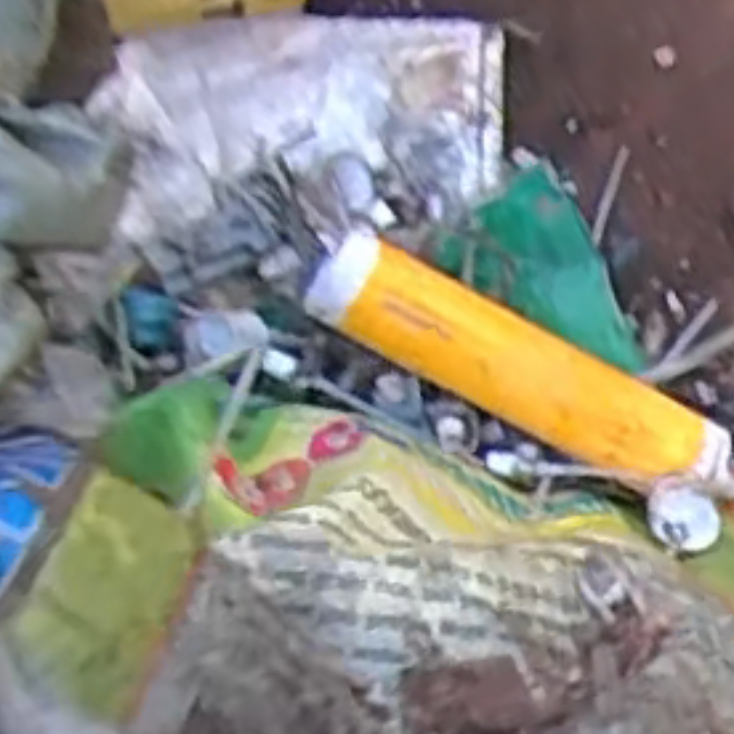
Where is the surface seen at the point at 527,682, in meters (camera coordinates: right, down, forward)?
(0.060, 0.118, 0.591)

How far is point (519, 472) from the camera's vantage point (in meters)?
0.776

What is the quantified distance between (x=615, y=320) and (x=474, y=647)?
299 millimetres

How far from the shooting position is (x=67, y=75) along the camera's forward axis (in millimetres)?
721

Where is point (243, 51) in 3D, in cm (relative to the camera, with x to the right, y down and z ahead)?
(-6.9, -17.8, 90.5)

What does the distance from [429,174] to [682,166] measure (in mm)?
150

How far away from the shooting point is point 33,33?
0.679 metres

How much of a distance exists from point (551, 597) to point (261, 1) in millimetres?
401

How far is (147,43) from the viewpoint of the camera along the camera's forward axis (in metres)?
0.877

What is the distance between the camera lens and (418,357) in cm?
74.5

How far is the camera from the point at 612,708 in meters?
0.568

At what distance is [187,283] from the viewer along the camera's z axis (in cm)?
82.0

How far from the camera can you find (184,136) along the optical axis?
34.35 inches

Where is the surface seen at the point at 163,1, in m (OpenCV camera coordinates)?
(-0.105, -0.190, 0.837)

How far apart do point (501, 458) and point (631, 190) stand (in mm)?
213

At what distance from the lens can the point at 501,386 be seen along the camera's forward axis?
0.754 metres
